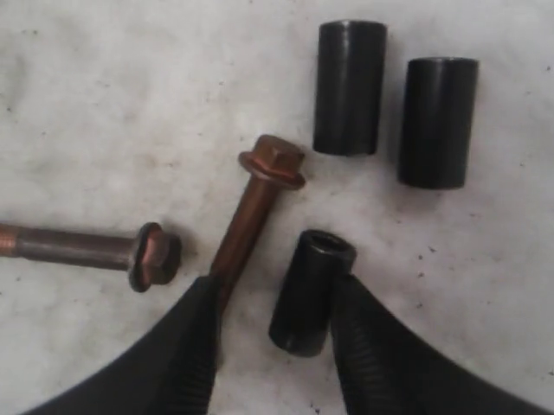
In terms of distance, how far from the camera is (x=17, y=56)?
0.409 feet

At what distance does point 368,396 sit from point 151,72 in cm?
10.1

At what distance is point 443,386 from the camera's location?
0.067 meters

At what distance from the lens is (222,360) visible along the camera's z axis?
0.144 meters

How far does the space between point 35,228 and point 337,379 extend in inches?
4.30

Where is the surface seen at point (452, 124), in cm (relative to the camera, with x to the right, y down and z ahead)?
(4.5, -1.7, 11.1)

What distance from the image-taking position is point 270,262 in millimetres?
136

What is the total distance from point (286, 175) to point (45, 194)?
0.253ft

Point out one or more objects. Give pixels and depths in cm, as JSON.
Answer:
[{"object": "loose bolt", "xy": [256, 207], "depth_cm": 12.0}, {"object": "loose sleeve", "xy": [311, 295], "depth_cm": 12.2}]

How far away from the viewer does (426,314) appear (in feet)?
0.457

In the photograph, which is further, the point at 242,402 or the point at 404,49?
the point at 242,402

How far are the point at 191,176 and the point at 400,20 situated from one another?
0.249 ft

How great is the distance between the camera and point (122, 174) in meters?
0.131

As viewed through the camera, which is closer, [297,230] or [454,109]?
[454,109]

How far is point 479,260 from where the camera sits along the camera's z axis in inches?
5.31

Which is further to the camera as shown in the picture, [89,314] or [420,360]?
[89,314]

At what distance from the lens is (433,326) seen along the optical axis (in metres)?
0.140

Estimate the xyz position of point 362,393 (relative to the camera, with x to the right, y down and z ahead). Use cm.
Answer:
(1.8, 4.3, 9.0)
